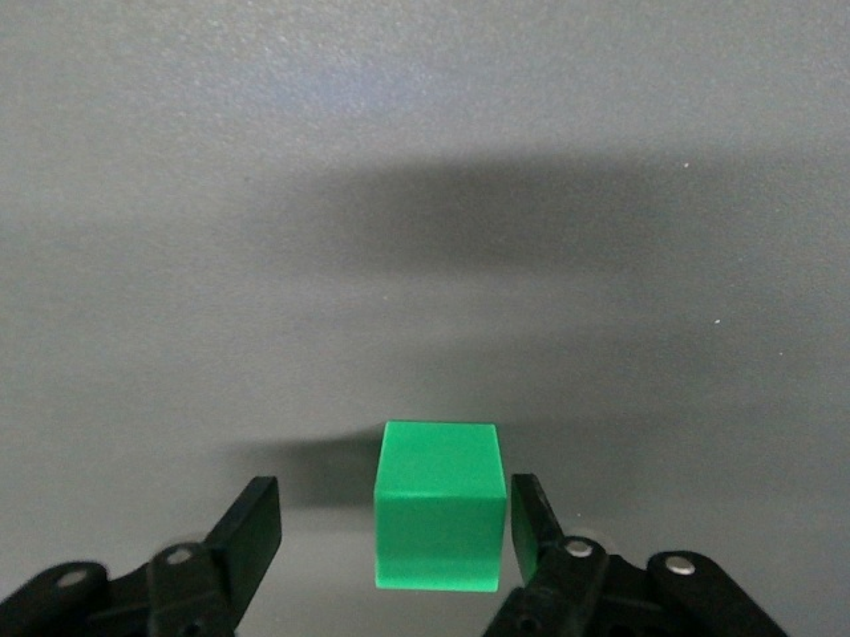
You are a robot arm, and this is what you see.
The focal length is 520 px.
The green cube near [440, 504] is approximately 33 millimeters in width.
The green cube near [440, 504] is at a depth of 131 millimeters.
